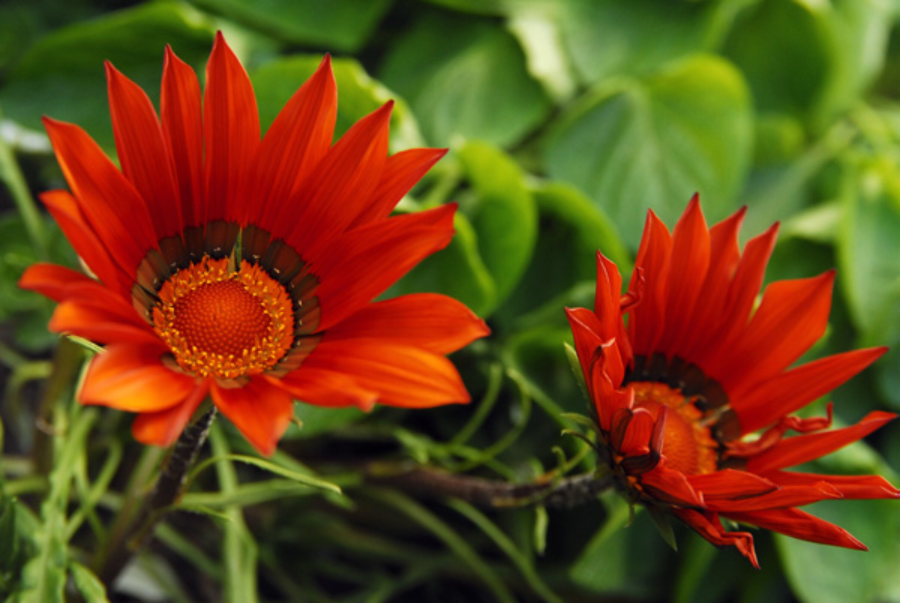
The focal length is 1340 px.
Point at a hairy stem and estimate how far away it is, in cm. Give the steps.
Location: (156, 500)
Endpoints: (102, 581), (215, 407)
Apparent span = √((215 − 102)² + (581 − 407)²) = 207 px
Real span ≈ 3.5 cm
Distance = focal length × real span ÷ apparent span = 1340 × 3.5 ÷ 207 = 22.7 cm
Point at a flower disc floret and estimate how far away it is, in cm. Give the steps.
Location: (224, 320)
Endpoints: (155, 306), (293, 332)
Apparent span = √((293 − 155)² + (332 − 306)²) = 140 px
Real span ≈ 2.3 cm
Distance = focal length × real span ÷ apparent span = 1340 × 2.3 ÷ 140 = 22.0 cm
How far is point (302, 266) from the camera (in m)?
0.23
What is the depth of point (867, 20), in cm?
36.9
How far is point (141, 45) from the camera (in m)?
0.32
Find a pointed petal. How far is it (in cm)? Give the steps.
Location: (228, 134)
Endpoints: (219, 32), (228, 221)
Apparent span = √((228 − 219)² + (221 − 32)²) = 189 px
Real span ≈ 3.0 cm
Distance = focal length × real span ÷ apparent span = 1340 × 3.0 ÷ 189 = 21.3 cm
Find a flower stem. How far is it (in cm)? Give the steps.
Location: (495, 488)
Endpoints: (369, 479), (612, 485)
Apparent span = √((612 − 369)² + (485 − 479)²) = 243 px
Real span ≈ 4.7 cm
Distance = focal length × real span ÷ apparent span = 1340 × 4.7 ÷ 243 = 25.9 cm
